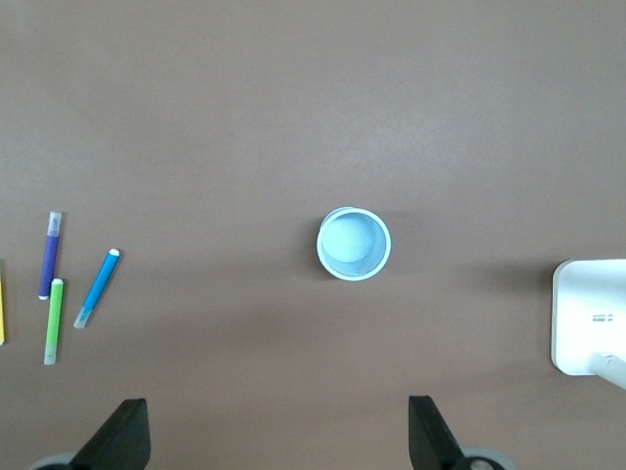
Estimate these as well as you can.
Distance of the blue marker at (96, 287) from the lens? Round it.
64 centimeters
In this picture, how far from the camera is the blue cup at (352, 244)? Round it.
64 centimeters
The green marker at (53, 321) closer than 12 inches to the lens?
no
